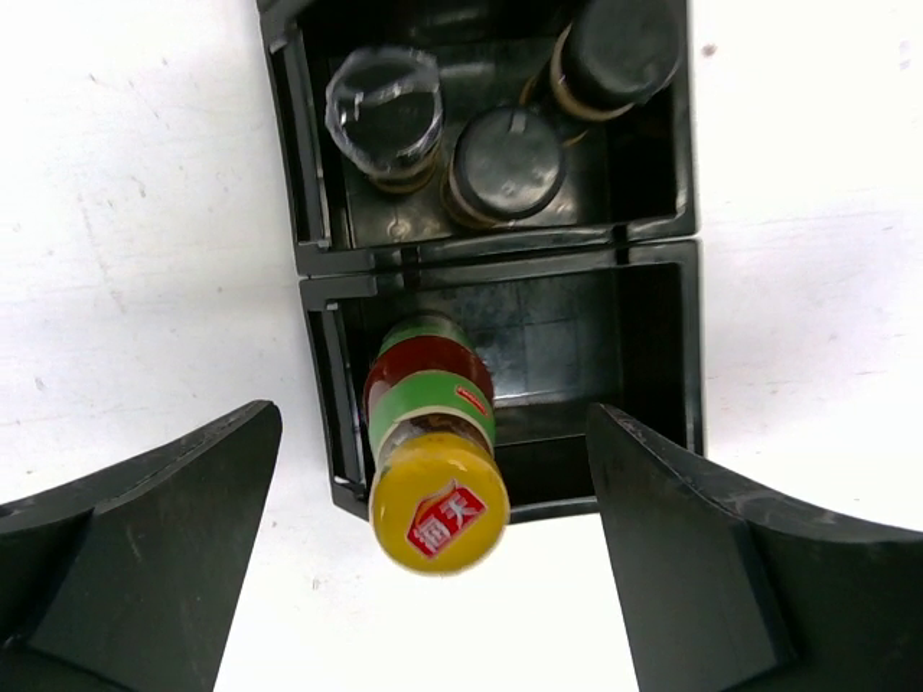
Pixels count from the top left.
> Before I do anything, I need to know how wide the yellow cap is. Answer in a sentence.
A gripper closing on the yellow cap needs an opening of about 3.2 cm.
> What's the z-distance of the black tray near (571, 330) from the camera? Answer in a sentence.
Looking through the camera, the black tray near (571, 330) is about 32.1 cm away.
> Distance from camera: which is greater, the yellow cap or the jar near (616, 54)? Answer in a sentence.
Between the yellow cap and the jar near (616, 54), the one lying at greater depth is the jar.
